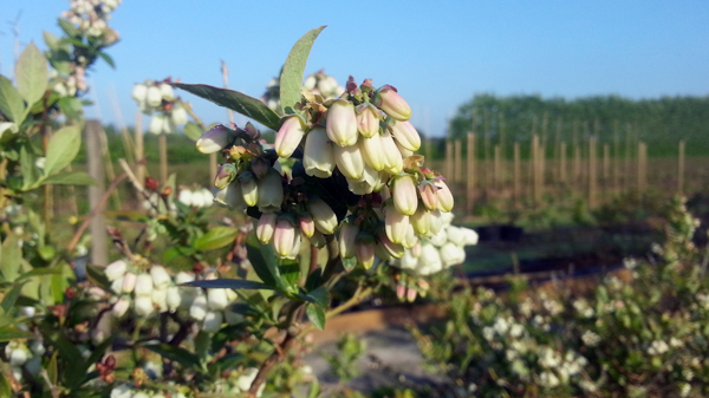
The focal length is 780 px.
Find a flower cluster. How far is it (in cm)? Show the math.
Pixel: (169, 295)
Edges: (106, 276), (241, 315)
Apparent size = √((241 - 106)² + (315 - 276)²) = 141 px
Real size ≈ 4.4 cm
Depth = focal length · real size / apparent size = 780 · 4.4 / 141 = 24.3 cm
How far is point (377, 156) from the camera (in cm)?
16.5
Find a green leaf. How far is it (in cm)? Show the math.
Pixel: (234, 103)
Edges: (173, 83), (279, 119)
Apparent size = √((279 - 173)² + (119 - 83)²) = 112 px
Real size ≈ 2.5 cm
Depth = focal length · real size / apparent size = 780 · 2.5 / 112 = 17.4 cm
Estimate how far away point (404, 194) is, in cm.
16.7
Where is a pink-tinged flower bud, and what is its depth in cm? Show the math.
Pixel: (318, 154)
Edges: (317, 126), (319, 177)
Apparent size = √((319 - 317)² + (177 - 126)²) = 51 px
Real size ≈ 1.1 cm
Depth = focal length · real size / apparent size = 780 · 1.1 / 51 = 16.8 cm
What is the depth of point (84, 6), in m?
0.34
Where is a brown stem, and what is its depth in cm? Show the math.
Pixel: (93, 213)
Edges: (66, 250), (124, 173)
Apparent size = √((124 - 66)² + (250 - 173)²) = 96 px
Real size ≈ 3.7 cm
Depth = focal length · real size / apparent size = 780 · 3.7 / 96 = 30.1 cm
